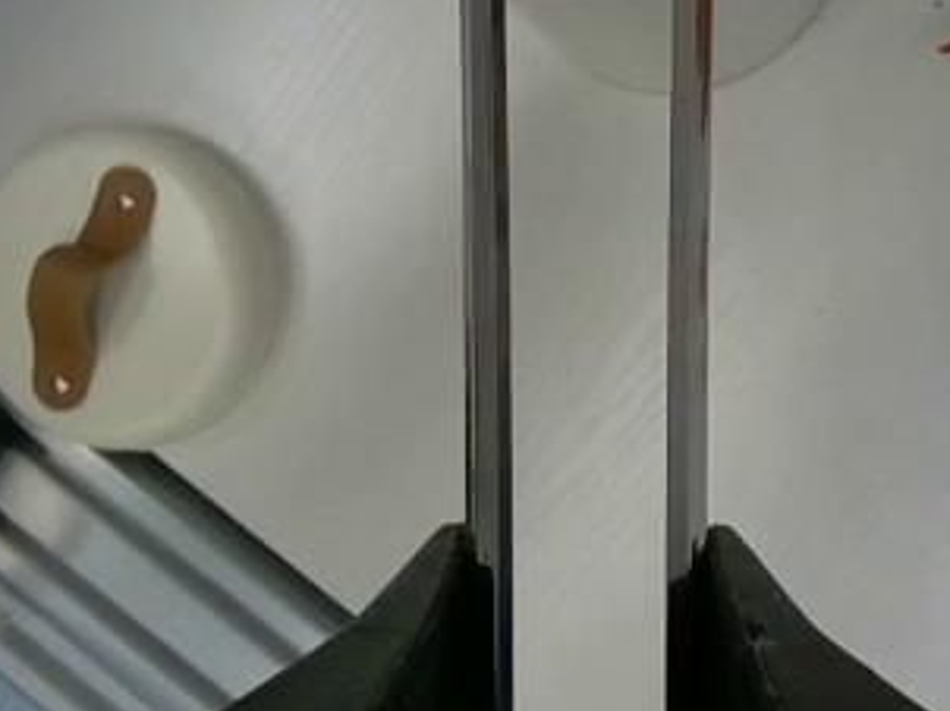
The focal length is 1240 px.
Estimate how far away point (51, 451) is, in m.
0.428
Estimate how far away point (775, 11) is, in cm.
31.9
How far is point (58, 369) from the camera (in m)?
0.393
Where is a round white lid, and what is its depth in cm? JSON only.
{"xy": [180, 303], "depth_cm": 38.9}
